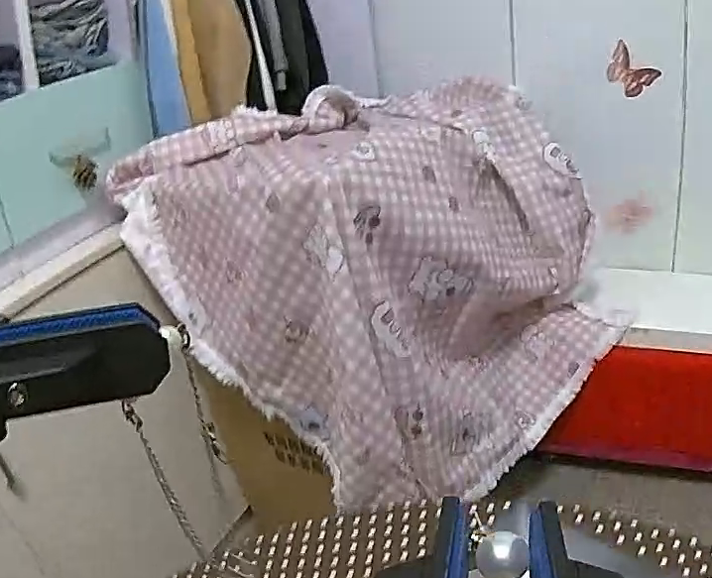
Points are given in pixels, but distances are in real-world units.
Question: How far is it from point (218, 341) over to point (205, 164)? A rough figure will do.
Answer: 13 inches

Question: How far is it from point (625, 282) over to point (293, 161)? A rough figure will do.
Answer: 34 inches

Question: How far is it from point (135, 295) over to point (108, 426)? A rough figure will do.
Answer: 9 inches

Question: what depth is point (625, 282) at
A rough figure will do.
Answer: 53 inches

